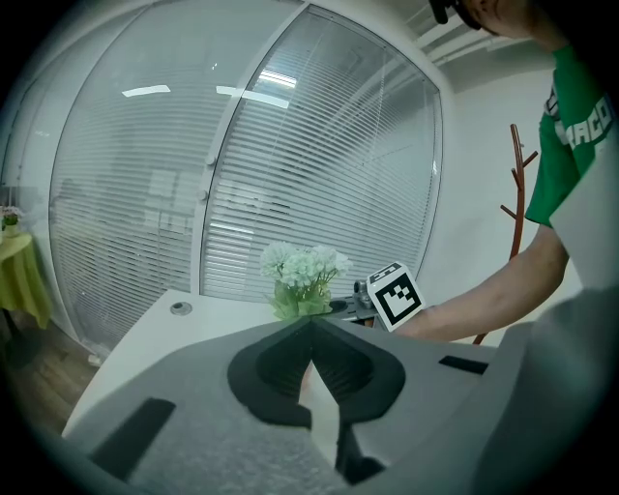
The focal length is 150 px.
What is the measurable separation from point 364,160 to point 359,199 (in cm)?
17.0

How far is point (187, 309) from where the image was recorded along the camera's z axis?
33.2 centimetres

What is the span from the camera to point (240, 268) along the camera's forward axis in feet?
1.537

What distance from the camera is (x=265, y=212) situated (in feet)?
1.507

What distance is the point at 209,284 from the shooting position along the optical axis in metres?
0.442

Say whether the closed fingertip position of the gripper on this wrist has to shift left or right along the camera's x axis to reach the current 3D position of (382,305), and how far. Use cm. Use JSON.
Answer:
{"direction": "right", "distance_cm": 8.3}

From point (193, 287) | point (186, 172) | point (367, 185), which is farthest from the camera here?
point (367, 185)

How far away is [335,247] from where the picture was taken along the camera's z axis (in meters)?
0.567

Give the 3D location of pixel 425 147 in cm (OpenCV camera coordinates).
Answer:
(67.8, -58.3, 62.7)

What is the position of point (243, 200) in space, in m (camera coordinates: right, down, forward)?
(-0.211, -0.145, 0.429)

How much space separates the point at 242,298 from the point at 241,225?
0.857 ft

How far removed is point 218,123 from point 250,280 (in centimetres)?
53.9

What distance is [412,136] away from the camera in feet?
1.910

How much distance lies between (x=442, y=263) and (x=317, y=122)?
98.2 centimetres

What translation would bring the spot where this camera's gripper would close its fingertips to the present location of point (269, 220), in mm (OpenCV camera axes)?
(-142, -137, 360)

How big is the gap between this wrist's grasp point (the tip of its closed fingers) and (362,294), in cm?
13.3

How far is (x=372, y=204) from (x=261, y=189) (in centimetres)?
44.8

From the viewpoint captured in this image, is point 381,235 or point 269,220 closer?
point 269,220

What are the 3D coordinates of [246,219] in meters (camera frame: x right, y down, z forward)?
(-0.205, -0.085, 0.445)

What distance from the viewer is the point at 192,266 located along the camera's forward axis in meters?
0.398

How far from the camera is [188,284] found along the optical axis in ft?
1.337

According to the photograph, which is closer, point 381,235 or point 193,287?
point 193,287

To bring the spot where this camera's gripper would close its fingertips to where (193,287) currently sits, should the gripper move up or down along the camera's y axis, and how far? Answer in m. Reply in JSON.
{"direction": "down", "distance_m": 0.088}

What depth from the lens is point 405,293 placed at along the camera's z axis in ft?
0.537

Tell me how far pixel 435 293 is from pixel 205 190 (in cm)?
121.4

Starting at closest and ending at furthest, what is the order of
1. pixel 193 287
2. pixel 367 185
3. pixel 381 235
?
pixel 193 287
pixel 367 185
pixel 381 235

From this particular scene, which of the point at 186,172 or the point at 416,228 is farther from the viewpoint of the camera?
the point at 416,228
